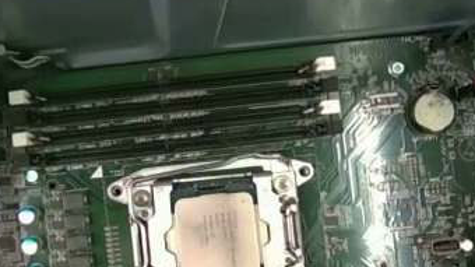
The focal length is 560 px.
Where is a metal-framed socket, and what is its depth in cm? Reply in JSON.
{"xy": [129, 199], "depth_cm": 27.6}
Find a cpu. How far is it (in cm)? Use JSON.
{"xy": [215, 234], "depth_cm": 27.1}
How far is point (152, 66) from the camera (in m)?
0.28
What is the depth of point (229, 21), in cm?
22.9
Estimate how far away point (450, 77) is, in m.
0.28
